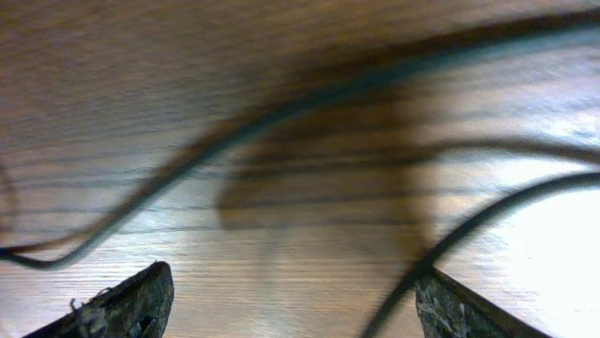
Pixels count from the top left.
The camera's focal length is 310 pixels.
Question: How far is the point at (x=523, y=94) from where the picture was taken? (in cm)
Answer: 6.5

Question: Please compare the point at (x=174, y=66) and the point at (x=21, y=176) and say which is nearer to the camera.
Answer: point at (x=174, y=66)

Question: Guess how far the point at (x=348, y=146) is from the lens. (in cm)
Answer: 8.0

